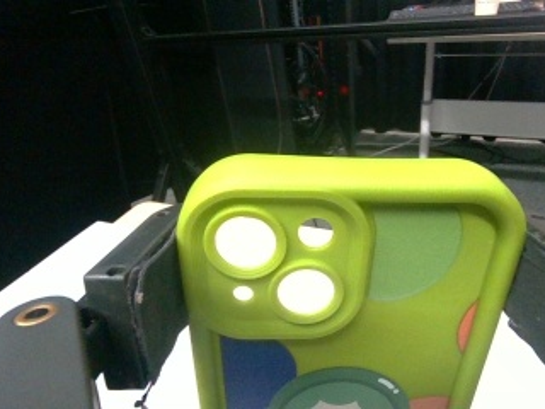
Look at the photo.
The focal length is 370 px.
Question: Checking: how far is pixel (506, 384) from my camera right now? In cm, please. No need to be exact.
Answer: 30 centimetres from the camera.

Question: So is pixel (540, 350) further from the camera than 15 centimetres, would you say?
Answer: Nope

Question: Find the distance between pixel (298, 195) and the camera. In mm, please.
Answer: Around 74 millimetres.

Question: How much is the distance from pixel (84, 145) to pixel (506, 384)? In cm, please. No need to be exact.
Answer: Around 140 centimetres, point to point.

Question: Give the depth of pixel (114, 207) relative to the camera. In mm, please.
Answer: Around 1521 millimetres.

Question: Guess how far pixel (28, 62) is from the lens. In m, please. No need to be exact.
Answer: Estimated at 1.12 metres.

